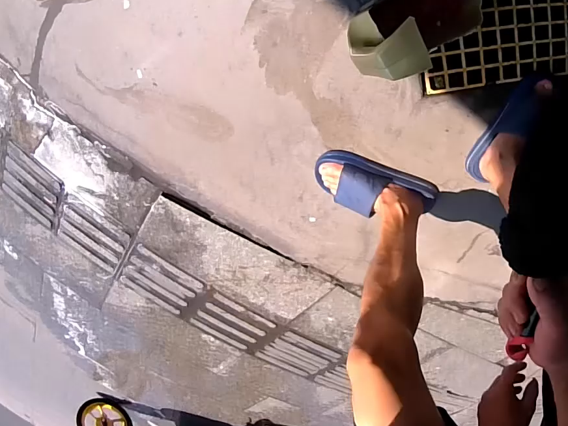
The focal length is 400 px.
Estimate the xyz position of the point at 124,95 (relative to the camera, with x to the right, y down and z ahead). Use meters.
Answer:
(-0.401, -0.268, 0.889)

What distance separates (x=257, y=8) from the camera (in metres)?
0.676

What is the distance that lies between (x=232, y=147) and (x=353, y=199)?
1.004 feet

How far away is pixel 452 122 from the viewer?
2.433 ft

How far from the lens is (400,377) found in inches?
19.54

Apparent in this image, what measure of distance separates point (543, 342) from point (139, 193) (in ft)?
3.492

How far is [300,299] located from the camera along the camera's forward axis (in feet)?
4.164

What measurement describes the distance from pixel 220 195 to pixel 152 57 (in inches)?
15.71

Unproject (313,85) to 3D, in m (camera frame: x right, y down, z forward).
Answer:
(0.052, -0.247, 0.750)

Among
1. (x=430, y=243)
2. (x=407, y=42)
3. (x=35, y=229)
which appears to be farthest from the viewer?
(x=35, y=229)

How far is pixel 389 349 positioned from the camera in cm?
51.9

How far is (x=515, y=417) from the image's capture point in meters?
0.426

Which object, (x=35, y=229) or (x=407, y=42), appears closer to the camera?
(x=407, y=42)

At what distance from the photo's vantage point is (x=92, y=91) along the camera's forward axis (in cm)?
90.8

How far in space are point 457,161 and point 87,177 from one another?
3.329 feet

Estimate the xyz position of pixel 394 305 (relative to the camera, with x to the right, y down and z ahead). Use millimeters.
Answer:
(173, 150, 613)

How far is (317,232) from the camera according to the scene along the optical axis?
105.2cm

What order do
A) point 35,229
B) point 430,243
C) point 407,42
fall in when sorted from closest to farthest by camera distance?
1. point 407,42
2. point 430,243
3. point 35,229

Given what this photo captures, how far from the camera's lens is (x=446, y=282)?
115.3 centimetres

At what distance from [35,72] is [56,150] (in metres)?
0.242

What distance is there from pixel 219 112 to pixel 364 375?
1.996 feet
